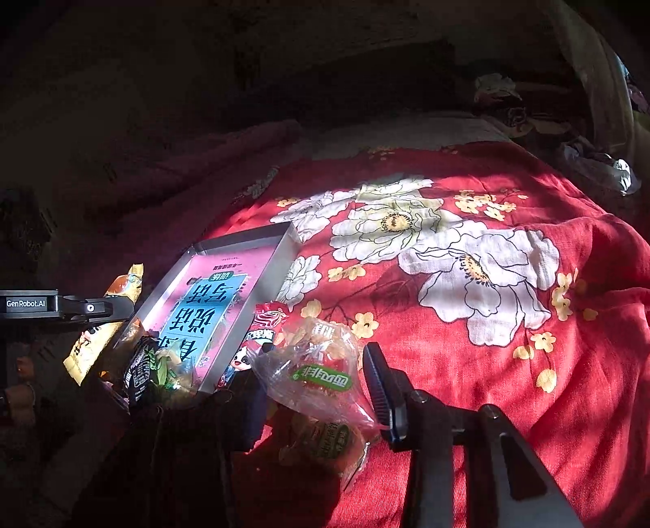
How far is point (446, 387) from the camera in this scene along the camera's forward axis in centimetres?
13.6

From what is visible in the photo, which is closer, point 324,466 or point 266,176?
point 324,466

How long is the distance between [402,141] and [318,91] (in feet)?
4.873

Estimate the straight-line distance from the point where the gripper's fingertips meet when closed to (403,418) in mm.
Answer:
66

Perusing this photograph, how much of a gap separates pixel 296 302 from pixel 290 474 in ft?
0.507

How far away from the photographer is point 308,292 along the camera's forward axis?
0.243 meters

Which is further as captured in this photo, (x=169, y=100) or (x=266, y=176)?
(x=169, y=100)

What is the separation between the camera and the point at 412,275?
19.6cm

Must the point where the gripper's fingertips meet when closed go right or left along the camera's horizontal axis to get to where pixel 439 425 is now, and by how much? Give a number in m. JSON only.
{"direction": "right", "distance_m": 0.034}

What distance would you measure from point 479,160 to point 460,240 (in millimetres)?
334

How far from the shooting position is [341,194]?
42.2 centimetres

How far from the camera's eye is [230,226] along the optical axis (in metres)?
0.484

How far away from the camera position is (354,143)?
2.717 ft

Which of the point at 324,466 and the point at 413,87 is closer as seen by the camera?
the point at 324,466

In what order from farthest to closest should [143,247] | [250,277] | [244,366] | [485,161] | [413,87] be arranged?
[413,87], [143,247], [485,161], [250,277], [244,366]

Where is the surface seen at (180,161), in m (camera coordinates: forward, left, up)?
(0.693, 0.490, 0.427)

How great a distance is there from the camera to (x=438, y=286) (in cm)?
17.8

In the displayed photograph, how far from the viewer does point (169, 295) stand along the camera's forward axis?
358 millimetres

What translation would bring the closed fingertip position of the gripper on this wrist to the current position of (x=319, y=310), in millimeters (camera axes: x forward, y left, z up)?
(88, 3, 14)

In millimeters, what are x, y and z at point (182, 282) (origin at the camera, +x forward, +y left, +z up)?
(373, 233, 3)

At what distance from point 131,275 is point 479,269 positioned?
27.8 centimetres

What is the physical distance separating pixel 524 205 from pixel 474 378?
24.2cm

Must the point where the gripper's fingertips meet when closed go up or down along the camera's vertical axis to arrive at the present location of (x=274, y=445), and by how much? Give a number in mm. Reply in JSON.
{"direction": "down", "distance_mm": 69}

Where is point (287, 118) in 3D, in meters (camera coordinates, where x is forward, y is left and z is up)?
(1.804, 0.289, 1.439)

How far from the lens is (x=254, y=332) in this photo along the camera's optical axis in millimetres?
202

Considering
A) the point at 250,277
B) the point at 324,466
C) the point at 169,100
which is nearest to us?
the point at 324,466

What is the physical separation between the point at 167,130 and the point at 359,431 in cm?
297.0
